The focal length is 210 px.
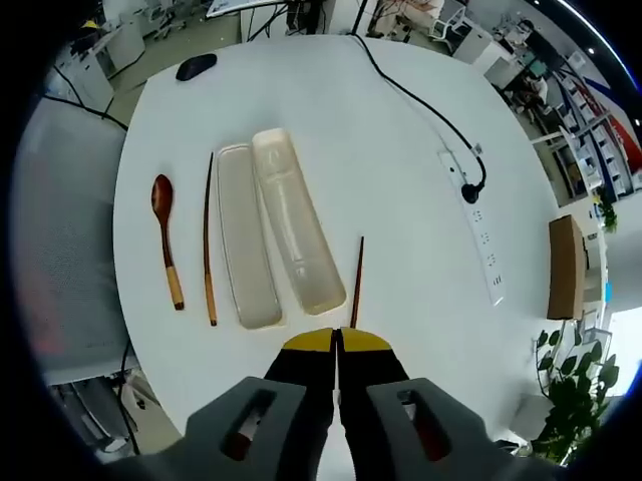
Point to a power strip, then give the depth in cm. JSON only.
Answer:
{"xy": [482, 241], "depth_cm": 30.7}

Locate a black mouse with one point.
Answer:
(196,66)

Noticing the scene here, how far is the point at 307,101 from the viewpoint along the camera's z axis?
0.31m

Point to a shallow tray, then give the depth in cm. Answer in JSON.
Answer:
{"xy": [246, 241], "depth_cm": 23.9}

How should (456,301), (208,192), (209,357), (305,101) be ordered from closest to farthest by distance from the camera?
(209,357), (208,192), (456,301), (305,101)

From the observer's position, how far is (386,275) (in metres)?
0.26

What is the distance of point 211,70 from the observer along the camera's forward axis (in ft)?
0.98

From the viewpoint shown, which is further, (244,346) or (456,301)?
(456,301)

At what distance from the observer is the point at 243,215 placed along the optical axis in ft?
0.80

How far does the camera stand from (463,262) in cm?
28.9

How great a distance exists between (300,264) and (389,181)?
0.563ft

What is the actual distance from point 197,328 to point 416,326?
284mm

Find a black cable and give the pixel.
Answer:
(412,95)

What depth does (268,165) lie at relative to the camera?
26.1 centimetres

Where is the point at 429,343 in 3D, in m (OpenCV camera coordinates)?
(0.138, 0.156, 0.250)

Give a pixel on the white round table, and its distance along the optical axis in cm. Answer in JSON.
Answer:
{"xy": [402, 130], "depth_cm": 32.8}

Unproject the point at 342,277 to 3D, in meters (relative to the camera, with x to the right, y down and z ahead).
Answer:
(0.012, 0.052, 0.251)

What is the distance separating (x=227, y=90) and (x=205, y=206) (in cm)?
23.7

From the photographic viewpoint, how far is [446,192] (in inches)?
12.31

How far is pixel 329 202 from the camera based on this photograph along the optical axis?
27.0 cm

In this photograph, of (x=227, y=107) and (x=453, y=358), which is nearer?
(x=453, y=358)

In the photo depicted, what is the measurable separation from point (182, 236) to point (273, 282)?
13.6cm

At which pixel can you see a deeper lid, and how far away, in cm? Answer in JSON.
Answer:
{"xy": [293, 225], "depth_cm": 25.0}
